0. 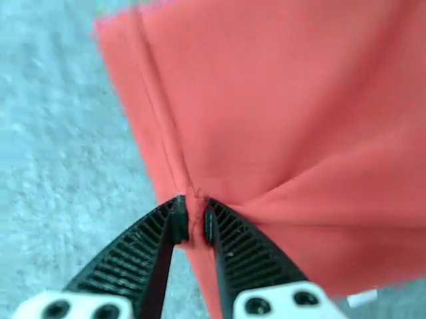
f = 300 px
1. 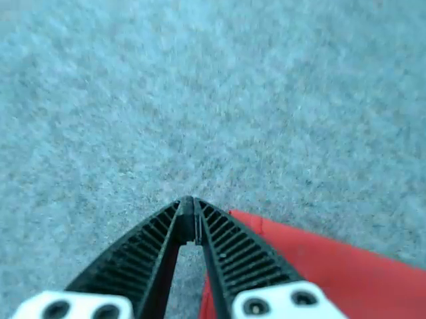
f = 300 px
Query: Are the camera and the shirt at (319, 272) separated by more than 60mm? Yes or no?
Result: Yes
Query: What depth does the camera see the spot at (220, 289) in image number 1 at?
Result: About 83mm
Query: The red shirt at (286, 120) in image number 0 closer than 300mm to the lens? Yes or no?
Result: Yes
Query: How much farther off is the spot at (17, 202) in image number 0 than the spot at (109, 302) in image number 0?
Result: About 82mm
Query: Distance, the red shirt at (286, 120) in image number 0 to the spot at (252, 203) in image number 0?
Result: About 42mm
